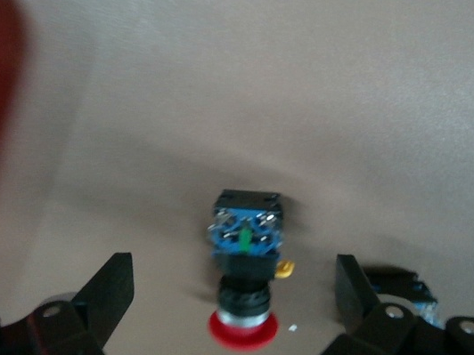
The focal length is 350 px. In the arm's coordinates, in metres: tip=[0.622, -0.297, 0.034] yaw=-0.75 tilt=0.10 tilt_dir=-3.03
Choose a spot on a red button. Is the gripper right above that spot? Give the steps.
Red button: pixel (246, 270)
Going straight down, the gripper lands at: (237, 266)
Error right in the picture ≈ 0.005 m
Error up in the picture ≈ -0.002 m
Picture right, in the arm's axes = (cos(yaw), sin(yaw)) = (cos(-0.75), sin(-0.75)) = (0.732, -0.682)
Picture up, in the arm's axes = (-sin(yaw), cos(yaw)) = (0.682, 0.732)
Move = error right · picture right + error up · picture up = 0.005 · (0.732, -0.682) + (-0.002) · (0.682, 0.732) = (0.002, -0.005) m
Target = tip + move = (0.622, -0.297) + (0.002, -0.005) = (0.624, -0.302) m
Distance to move = √(0.002² + (-0.005)²) = 0.005 m
Lined up (within 0.02 m)? 0.005 < 0.02, so yes
